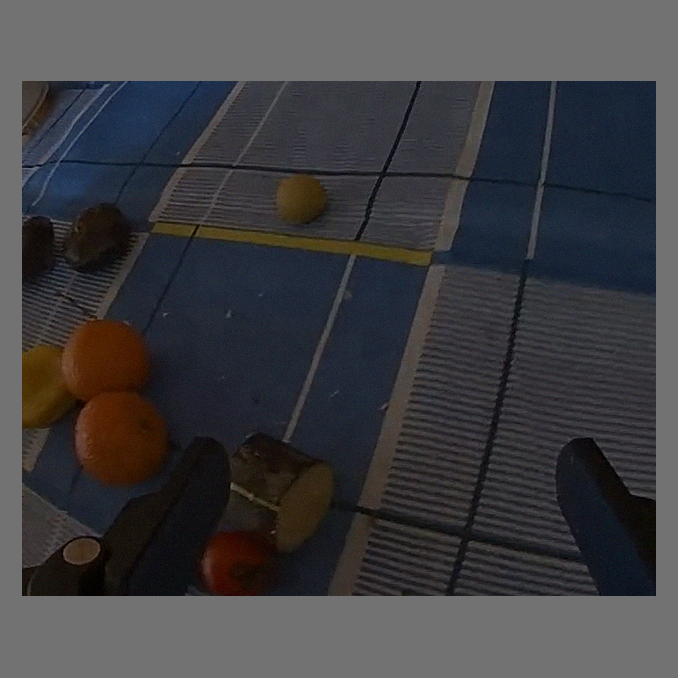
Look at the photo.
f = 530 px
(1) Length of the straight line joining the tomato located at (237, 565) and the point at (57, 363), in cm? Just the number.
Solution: 15.8
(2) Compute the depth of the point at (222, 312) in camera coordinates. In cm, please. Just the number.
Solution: 26.5
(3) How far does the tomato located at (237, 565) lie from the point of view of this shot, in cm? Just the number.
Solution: 18.6
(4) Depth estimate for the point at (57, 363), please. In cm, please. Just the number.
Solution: 26.4
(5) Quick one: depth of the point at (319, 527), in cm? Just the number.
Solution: 20.1
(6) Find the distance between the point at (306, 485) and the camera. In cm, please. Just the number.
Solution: 19.1
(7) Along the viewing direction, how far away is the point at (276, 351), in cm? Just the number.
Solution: 24.5
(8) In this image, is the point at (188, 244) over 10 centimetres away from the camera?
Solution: Yes
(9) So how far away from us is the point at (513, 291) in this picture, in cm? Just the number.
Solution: 22.4
